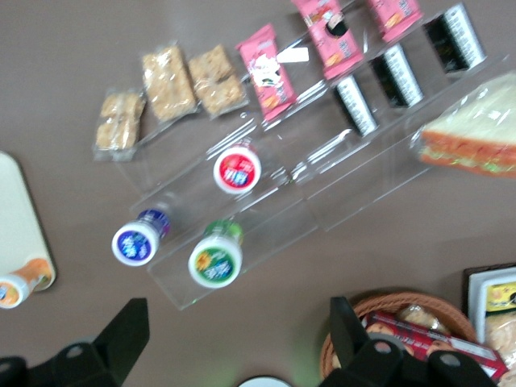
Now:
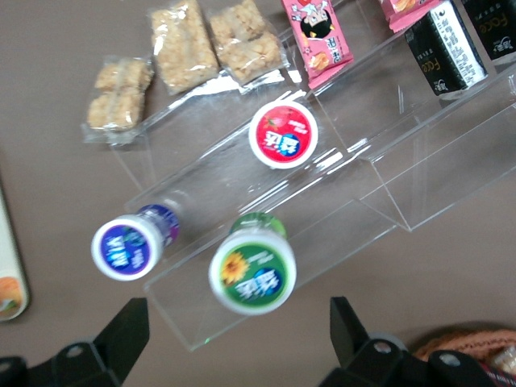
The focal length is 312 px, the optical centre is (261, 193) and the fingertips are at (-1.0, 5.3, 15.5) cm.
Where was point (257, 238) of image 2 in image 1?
[216, 244]
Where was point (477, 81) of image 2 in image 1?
[370, 132]
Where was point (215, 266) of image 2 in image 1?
[192, 260]
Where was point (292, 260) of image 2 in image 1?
[238, 256]
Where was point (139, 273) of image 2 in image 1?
[144, 261]
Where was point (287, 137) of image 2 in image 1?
[239, 174]
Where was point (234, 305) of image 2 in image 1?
[204, 283]
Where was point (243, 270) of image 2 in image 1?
[208, 262]
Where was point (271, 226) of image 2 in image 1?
[228, 233]
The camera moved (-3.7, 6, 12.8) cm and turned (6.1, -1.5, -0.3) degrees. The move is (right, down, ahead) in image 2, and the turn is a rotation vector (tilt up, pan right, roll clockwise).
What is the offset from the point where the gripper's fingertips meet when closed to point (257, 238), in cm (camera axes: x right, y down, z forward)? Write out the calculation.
Same point in image 1: (216, 244)
Lens distortion: small
With the camera's turn undone = (216, 244) rotated by (-6.1, 1.5, 0.3) degrees = (223, 278)
Shift in y = 278 − 238 = 40 px
Pixels from centre = 278 − 193 = 85 px
Depth = (focal length × move down − pixels from centre × move ahead) ÷ shift = (312 × 6 − 85 × 12.8) ÷ 40 = (1872 − 1088) ÷ 40 = 784 ÷ 40 = 19.6 cm
Right of the camera = (x − centre x) × depth ÷ focal length = (257 − 261) × 19.6 ÷ 312 = -0.3 cm
Down from the camera = (y − centre y) × depth ÷ focal length = (238 − 193) × 19.6 ÷ 312 = 2.8 cm
From the fingertips = (right, down, depth) − fingertips = (-0.3, 2.8, 19.6) − (-1.0, 5.3, 15.5) = (0.7, -2.5, 4.1) cm
Between the fingers? no
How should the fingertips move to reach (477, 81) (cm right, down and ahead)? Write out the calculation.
Same point in image 1: (370, 132)
Lens distortion: small
With the camera's turn undone = (370, 132) rotated by (-6.1, 1.5, 0.3) degrees = (378, 166)
Shift in x = 378 − 477 = -99 px
Pixels from centre = 378 − 261 = 117 px
Depth = (focal length × move right − pixels from centre × move ahead) ÷ shift = (312 × (-3.7) − 117 × 12.8) ÷ (-99) = (-1154.4 − 1497.6) ÷ (-99) = -2652 ÷ (-99) = 26.8 cm
Right of the camera ≈ 18.8 cm
Down from the camera ≈ -9.8 cm
From the fingertips = (right, down, depth) − fingertips = (18.8, -9.8, 26.8) − (-1.0, 5.3, 15.5) = (19.8, -15.1, 11.3) cm
Between the fingers? no
